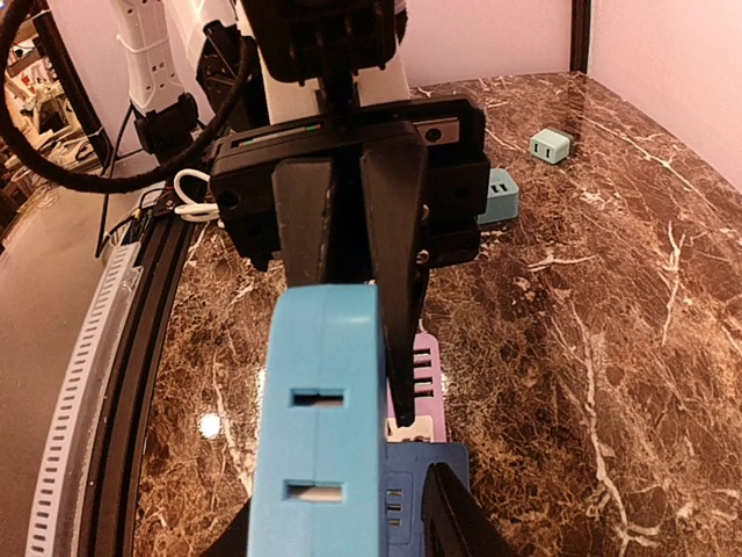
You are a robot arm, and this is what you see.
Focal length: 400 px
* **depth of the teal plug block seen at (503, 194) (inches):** 14.1
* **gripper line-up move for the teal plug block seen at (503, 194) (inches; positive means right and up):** (5.3, 0.3)
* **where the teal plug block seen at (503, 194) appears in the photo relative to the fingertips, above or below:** above
